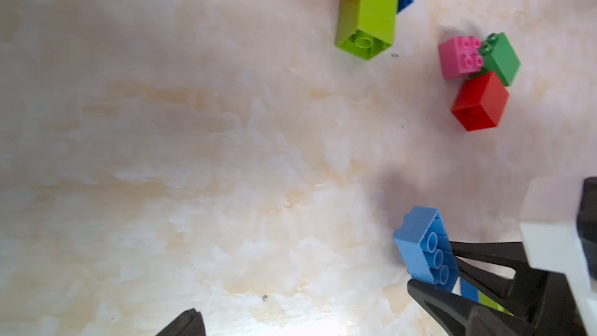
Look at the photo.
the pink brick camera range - 10 in
